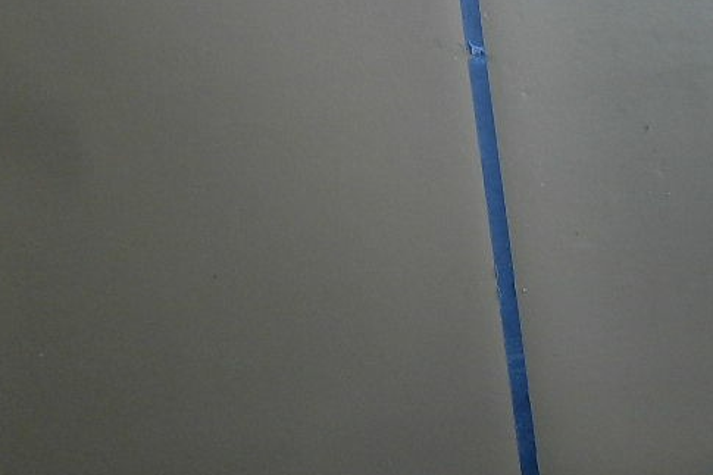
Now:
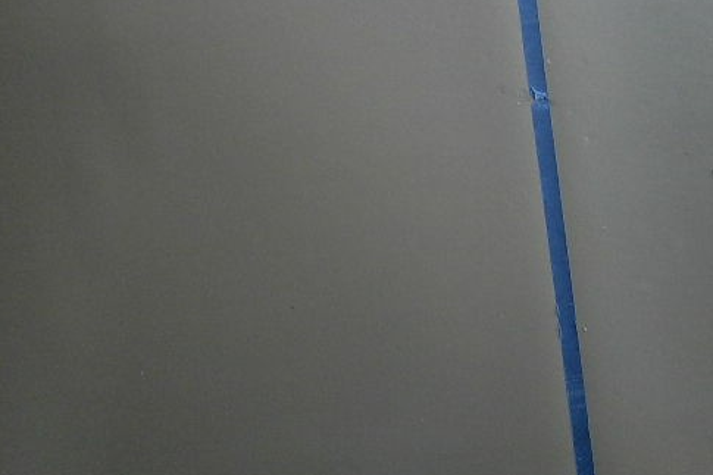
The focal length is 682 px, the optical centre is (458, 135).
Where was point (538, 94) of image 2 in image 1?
[475, 49]
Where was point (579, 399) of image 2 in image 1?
[519, 363]
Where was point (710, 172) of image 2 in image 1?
[644, 128]
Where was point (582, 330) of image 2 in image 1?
[521, 290]
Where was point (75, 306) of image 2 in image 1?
out of view
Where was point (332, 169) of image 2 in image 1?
[259, 126]
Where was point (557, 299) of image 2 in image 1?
[496, 259]
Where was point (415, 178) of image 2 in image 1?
[348, 135]
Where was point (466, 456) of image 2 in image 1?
[402, 430]
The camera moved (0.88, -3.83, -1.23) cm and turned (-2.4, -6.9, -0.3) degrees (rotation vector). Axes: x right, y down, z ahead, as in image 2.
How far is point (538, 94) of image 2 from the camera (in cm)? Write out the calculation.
In image 1: (475, 49)
Lens distortion: small
Corrected for the turn = (475, 49) rotated by (2.4, 6.9, 0.3) degrees = (559, 19)
Shift in y = 19 - 94 = -75 px
Pixels from centre = 19 - 135 = -116 px
Depth = (focal length * move down - pixels from centre * move ahead) / shift = (682 * (-3.83) - (-116) * (-1.23)) / (-75) = (-2612.06 - 142.68) / (-75) = -2754.74 / (-75) = 36.7 cm
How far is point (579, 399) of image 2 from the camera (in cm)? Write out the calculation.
In image 1: (519, 363)
Lens distortion: small
Corrected for the turn = (519, 363) rotated by (2.4, 6.9, 0.3) degrees = (601, 336)
Shift in y = 336 - 399 = -63 px
Pixels from centre = 336 - 135 = 201 px
Depth = (focal length * move down - pixels from centre * move ahead) / shift = (682 * (-3.83) - 201 * (-1.23)) / (-63) = (-2612.06 - (-247.23)) / (-63) = -2364.83 / (-63) = 37.5 cm
